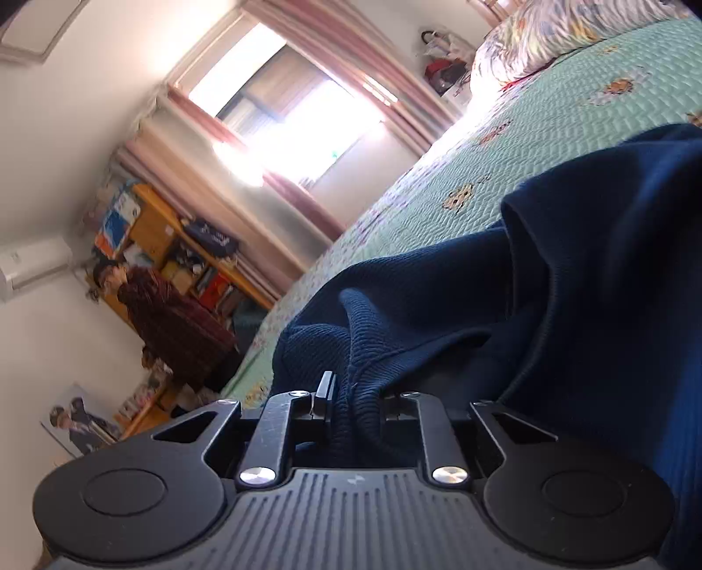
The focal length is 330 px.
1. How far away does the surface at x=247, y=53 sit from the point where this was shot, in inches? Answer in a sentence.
From the lens, the surface at x=247, y=53 is about 85.3 in away.
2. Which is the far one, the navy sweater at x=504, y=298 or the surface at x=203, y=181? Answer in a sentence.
Checking the navy sweater at x=504, y=298 against the surface at x=203, y=181, the farther from the camera turns out to be the surface at x=203, y=181.
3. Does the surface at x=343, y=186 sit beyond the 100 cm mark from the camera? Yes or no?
yes
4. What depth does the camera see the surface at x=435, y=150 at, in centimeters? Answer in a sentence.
From the viewpoint of this photo, the surface at x=435, y=150 is 132.8 cm away.
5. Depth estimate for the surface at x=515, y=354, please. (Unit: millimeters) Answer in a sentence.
The z-distance from the camera to the surface at x=515, y=354 is 133 mm.
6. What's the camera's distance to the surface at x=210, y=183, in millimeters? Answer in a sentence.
The distance between the lens and the surface at x=210, y=183 is 2180 mm.
